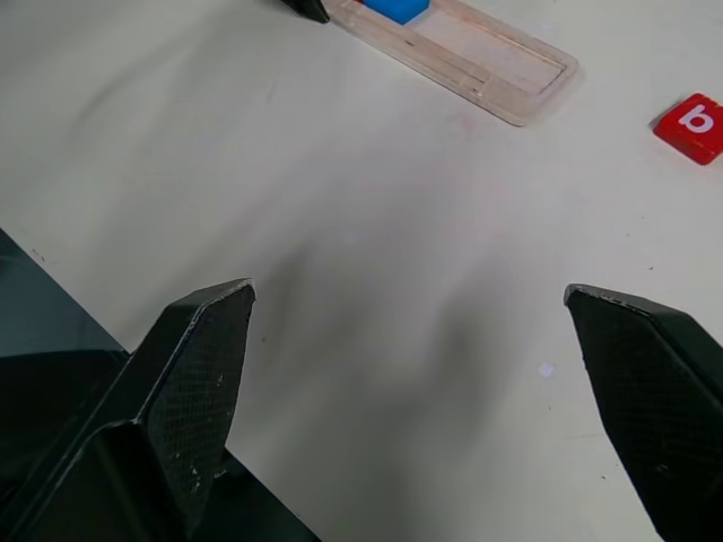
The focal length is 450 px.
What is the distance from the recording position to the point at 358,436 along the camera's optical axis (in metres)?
0.162

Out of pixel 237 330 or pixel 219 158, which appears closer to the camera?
pixel 237 330

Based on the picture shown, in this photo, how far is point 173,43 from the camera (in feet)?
0.883

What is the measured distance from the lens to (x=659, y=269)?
190 mm

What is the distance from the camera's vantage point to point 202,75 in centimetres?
25.4

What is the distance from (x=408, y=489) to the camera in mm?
153

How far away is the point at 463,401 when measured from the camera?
165 mm

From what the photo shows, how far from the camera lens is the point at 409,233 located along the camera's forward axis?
196 millimetres

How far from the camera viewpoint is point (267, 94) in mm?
245

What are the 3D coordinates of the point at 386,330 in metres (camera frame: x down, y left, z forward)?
(0.024, -0.012, 0.179)

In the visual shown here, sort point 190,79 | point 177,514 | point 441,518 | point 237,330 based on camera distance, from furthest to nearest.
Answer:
point 190,79
point 441,518
point 237,330
point 177,514

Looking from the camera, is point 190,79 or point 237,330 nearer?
point 237,330

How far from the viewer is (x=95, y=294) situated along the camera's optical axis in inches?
7.59

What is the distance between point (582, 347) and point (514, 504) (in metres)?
0.078

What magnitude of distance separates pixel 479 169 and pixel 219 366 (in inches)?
6.83

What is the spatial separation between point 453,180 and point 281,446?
5.48 inches

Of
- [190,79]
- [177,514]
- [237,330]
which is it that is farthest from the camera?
[190,79]

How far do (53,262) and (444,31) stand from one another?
0.248 meters

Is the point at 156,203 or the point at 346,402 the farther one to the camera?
the point at 156,203

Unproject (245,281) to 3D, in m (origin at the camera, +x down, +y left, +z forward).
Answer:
(0.002, 0.025, 0.102)

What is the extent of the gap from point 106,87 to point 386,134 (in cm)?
16.3

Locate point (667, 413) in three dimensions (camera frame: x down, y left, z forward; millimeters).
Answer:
(22, -48, 68)

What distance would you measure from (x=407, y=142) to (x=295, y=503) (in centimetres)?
16.9
